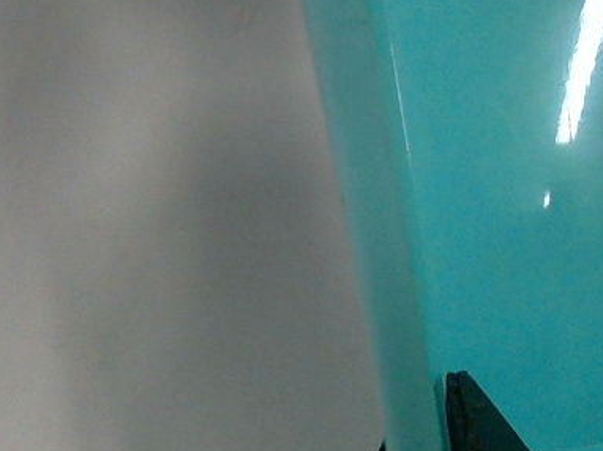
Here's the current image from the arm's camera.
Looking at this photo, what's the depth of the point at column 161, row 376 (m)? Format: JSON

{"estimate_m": 0.240}

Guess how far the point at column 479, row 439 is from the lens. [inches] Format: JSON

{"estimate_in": 3.1}

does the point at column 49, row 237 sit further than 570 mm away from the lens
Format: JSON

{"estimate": false}

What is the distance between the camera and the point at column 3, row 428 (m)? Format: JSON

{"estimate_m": 0.237}

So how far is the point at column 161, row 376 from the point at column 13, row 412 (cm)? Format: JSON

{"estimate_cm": 5.3}

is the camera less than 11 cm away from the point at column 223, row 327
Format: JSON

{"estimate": false}

